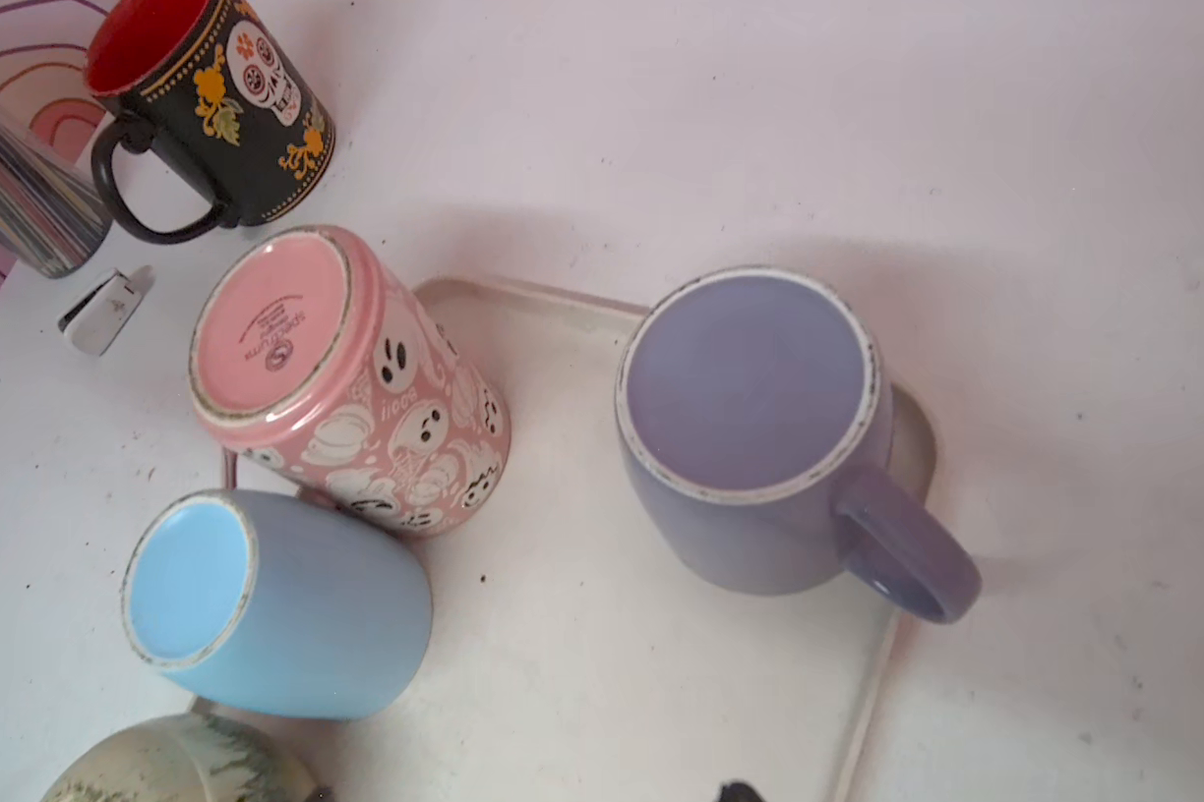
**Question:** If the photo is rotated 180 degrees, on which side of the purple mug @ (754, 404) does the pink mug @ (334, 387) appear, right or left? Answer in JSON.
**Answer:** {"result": "right"}

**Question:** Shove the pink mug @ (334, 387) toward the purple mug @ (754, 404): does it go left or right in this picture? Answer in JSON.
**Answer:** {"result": "right"}

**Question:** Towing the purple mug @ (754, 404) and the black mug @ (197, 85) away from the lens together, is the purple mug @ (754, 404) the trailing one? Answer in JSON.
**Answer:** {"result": "yes"}

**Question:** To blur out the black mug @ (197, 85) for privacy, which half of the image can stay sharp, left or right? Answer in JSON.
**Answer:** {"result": "right"}

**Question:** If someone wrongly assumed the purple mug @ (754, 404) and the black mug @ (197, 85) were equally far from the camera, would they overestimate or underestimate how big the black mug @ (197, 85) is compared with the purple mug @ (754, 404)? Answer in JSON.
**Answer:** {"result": "underestimate"}

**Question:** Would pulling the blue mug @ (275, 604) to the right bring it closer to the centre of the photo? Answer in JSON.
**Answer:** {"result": "yes"}

